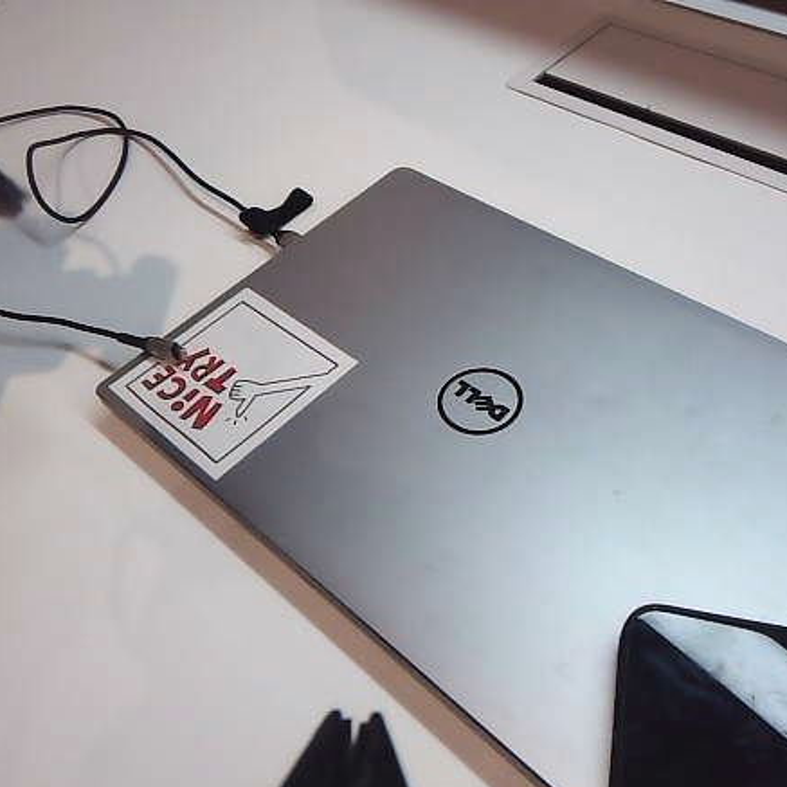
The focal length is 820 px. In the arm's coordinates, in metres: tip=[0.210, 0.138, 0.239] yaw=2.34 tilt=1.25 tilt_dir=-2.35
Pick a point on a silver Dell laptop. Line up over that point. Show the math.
Silver Dell laptop: pixel (494, 436)
Where the gripper would land: below the picture
Gap right in the picture: about 0.020 m
Gap up in the picture: about 0.203 m
Picture right, in the arm's axes = (cos(yaw), sin(yaw)) = (cos(2.34), sin(2.34)) = (-0.696, 0.718)
Picture up, in the arm's axes = (-sin(yaw), cos(yaw)) = (-0.718, -0.696)
Move = gap right * picture right + gap up * picture up = 0.020 * (-0.696, 0.718) + 0.203 * (-0.718, -0.696) = (-0.160, -0.127) m
Target = tip + move = (0.210, 0.138) + (-0.160, -0.127) = (0.050, 0.011) m
Length of the move = sqrt((-0.160)^2 + (-0.127)^2) = 0.204 m
Lined up before moving (within 0.02 m)? 0.204 >= 0.02, so no
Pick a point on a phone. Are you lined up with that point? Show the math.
Phone: pixel (782, 746)
Where the gripper would land: below the picture
Gap right in the picture: about 0.111 m
Gap up in the picture: about 0.065 m
Picture right, in the arm's axes = (cos(yaw), sin(yaw)) = (cos(2.34), sin(2.34)) = (-0.696, 0.718)
Picture up, in the arm's axes = (-sin(yaw), cos(yaw)) = (-0.718, -0.696)
Move = gap right * picture right + gap up * picture up = 0.111 * (-0.696, 0.718) + 0.065 * (-0.718, -0.696) = (-0.124, 0.034) m
Target = tip + move = (0.210, 0.138) + (-0.124, 0.034) = (0.086, 0.172) m
Length of the move = sqrt((-0.124)^2 + 0.034^2) = 0.129 m
Lined up (within 0.02 m)? 0.129 >= 0.02, so no
